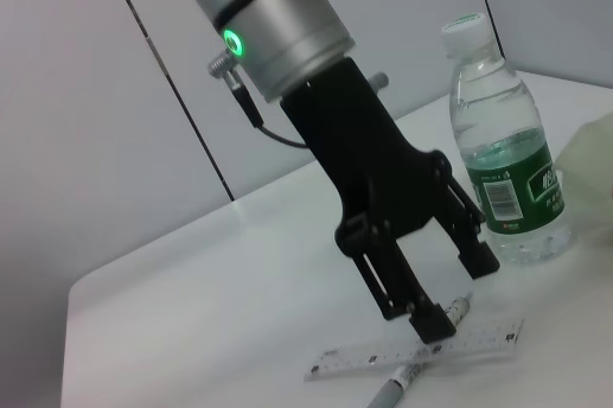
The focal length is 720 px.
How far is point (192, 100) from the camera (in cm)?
83.8
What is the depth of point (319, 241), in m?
0.685
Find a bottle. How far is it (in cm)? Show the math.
Position in the image: (504, 160)
Endpoints: (464, 19), (537, 259)
Size in the image = sqrt((537 - 464)**2 + (259 - 19)**2) = 251 px
Physical size ~ 17.7 cm
Depth = focal length * physical size / size in the image = 720 * 17.7 / 251 = 50.8 cm
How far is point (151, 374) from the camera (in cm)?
57.7
